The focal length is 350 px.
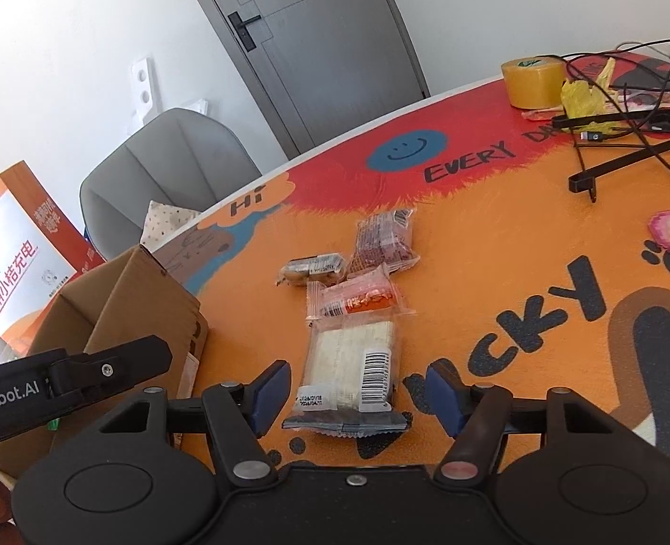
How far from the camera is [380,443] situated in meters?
0.17

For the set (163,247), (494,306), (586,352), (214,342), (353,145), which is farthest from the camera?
(163,247)

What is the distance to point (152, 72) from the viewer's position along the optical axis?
142.4 centimetres

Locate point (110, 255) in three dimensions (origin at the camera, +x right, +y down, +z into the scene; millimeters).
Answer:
(-545, -44, 733)

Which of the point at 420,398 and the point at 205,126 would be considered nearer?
the point at 420,398

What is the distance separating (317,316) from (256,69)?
1.74m

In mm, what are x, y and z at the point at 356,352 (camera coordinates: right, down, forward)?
(11, 43, 184)

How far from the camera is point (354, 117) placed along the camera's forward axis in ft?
5.96

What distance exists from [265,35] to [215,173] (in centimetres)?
106.9

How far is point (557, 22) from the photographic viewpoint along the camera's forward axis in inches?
22.59

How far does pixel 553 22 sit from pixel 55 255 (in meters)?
1.12

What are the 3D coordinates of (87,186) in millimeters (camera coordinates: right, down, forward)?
(-648, -226, 739)

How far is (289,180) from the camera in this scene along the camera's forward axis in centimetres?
44.6

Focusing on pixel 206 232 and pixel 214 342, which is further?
pixel 206 232

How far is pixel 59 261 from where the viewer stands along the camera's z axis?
14.79 inches

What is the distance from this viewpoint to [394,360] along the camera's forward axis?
18.2 centimetres

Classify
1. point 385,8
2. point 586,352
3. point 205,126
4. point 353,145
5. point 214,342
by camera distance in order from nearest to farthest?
1. point 586,352
2. point 214,342
3. point 353,145
4. point 205,126
5. point 385,8

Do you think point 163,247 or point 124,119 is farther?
point 124,119

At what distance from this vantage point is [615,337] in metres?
0.14

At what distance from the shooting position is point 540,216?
0.23 m

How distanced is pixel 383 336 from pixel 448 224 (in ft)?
0.40

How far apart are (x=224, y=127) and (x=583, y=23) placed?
0.92m

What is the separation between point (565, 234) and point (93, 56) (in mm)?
2102
